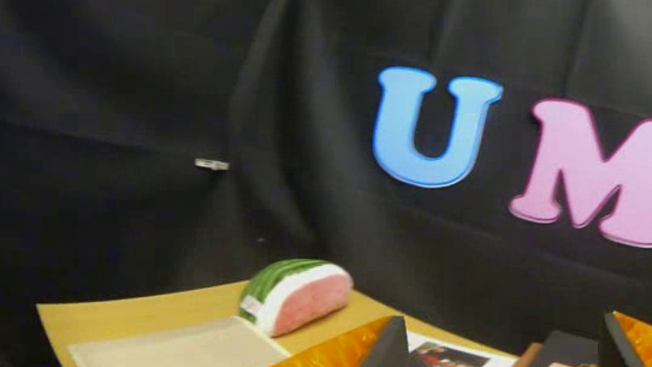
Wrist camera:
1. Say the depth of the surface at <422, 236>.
94.9 cm.
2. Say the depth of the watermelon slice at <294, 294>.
73.1 cm.
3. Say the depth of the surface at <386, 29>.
101.8 cm.
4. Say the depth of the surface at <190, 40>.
113.5 cm.
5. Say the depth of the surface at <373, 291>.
104.0 cm.
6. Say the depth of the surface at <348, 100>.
109.9 cm.
